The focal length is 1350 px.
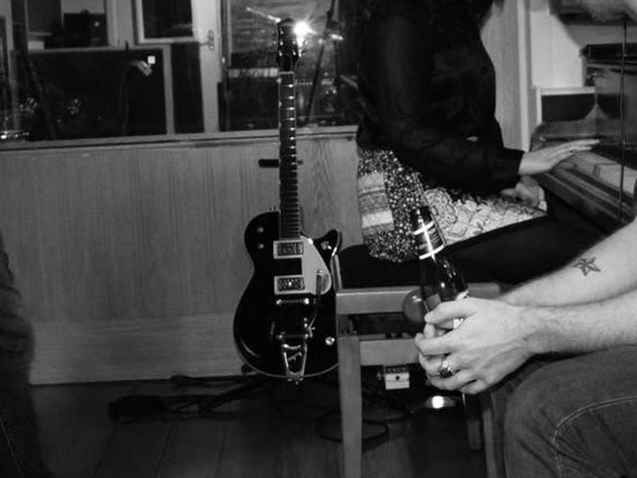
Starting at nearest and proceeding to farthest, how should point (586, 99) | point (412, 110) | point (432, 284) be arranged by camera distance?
point (432, 284)
point (412, 110)
point (586, 99)

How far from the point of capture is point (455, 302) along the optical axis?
59.8 inches

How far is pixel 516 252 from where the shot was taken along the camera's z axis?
2.82 meters

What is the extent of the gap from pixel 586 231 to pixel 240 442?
3.58 feet

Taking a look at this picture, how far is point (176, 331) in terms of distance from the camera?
415 cm

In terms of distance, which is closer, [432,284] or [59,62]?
[432,284]

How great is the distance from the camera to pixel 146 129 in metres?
4.25

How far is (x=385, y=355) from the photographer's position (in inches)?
110

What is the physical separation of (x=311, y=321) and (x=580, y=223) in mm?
972

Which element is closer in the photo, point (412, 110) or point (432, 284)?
point (432, 284)

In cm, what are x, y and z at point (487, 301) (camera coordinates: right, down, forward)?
(19, 7, 152)

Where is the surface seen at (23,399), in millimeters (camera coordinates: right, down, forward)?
(-523, 286, 2463)

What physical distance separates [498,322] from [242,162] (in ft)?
8.73

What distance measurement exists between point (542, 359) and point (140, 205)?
7.75ft

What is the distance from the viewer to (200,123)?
13.9ft

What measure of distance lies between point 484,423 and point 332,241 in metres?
0.97

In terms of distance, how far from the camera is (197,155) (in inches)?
162

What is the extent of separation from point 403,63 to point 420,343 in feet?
4.86

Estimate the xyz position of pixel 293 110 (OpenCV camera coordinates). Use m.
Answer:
(-0.07, -0.36, 3.81)

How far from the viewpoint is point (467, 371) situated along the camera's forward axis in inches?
60.1

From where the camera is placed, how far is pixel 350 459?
8.98 feet

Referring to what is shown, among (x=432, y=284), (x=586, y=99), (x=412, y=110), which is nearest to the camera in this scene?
(x=432, y=284)
